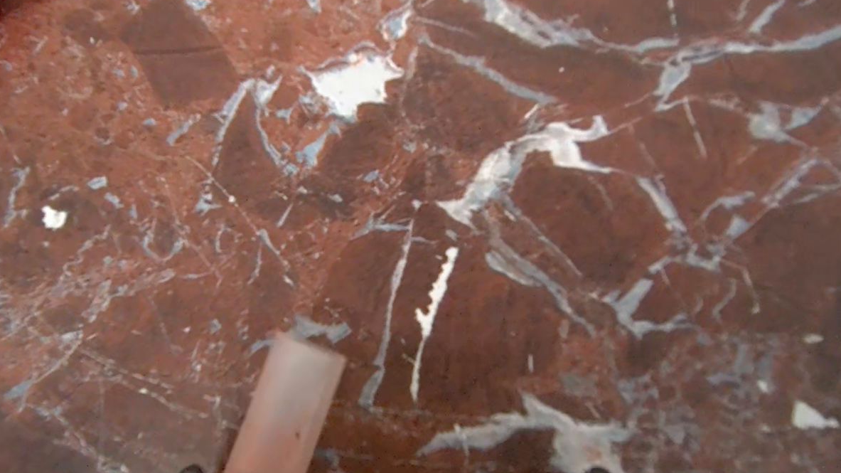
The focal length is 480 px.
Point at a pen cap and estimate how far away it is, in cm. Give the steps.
Position in the image: (279, 435)
Edges: (236, 436), (310, 462)
Size in pixels = sqrt((310 - 236)^2 + (462 - 436)^2) = 78 px
Physical size: about 1.6 cm
Distance = focal length * physical size / size in pixels = 480 * 1.6 / 78 = 9.8 cm
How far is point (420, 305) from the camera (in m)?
0.11
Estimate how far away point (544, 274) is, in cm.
10.7
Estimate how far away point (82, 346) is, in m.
0.11
